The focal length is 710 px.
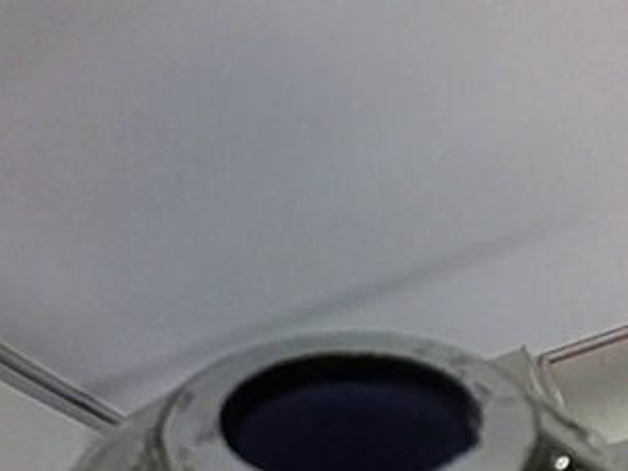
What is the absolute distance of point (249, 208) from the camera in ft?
1.880

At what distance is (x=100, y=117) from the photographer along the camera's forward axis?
1.558 feet

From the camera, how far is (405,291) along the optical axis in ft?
2.307

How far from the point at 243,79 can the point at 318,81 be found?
0.052m

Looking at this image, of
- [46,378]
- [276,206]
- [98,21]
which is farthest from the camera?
[46,378]

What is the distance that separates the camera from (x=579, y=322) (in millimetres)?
812

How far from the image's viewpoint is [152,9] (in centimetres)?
41.6

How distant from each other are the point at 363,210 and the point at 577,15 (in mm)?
239

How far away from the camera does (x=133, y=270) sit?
61.3cm

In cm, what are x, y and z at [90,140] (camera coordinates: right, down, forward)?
(-16.1, -6.9, 48.9)

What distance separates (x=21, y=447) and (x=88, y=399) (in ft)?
0.496

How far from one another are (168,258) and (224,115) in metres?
0.168

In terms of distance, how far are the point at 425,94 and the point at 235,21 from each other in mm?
153

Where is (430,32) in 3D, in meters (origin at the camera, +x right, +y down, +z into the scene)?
(0.077, -0.137, 0.459)

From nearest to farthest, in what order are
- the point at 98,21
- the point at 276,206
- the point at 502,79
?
1. the point at 98,21
2. the point at 502,79
3. the point at 276,206

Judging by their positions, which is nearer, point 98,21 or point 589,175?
point 98,21

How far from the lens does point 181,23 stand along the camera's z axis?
1.404 ft

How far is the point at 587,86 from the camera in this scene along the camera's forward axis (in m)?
0.515

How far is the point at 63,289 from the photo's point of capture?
61.9 cm

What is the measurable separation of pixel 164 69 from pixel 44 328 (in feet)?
1.096

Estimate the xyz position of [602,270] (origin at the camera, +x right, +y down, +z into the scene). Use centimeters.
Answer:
(31.4, 3.7, 72.7)

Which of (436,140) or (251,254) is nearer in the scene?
(436,140)
